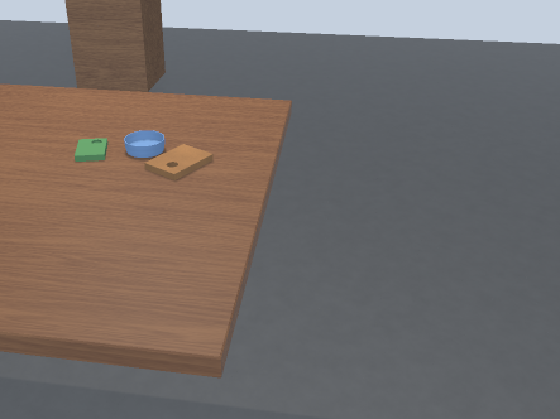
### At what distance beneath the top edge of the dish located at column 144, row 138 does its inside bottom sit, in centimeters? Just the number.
1.7

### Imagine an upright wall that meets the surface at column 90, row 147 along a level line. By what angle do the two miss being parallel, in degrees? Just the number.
87

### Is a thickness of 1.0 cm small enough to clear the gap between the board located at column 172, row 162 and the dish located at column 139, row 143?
Yes.

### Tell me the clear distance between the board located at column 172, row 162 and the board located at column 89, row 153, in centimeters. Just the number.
8.0

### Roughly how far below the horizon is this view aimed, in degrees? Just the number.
30

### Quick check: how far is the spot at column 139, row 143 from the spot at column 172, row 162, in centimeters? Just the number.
11.1

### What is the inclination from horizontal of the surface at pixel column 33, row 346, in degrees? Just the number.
90

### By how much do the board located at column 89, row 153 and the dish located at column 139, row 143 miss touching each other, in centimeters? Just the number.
3.3

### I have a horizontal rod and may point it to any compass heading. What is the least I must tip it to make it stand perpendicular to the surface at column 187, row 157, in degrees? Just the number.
90

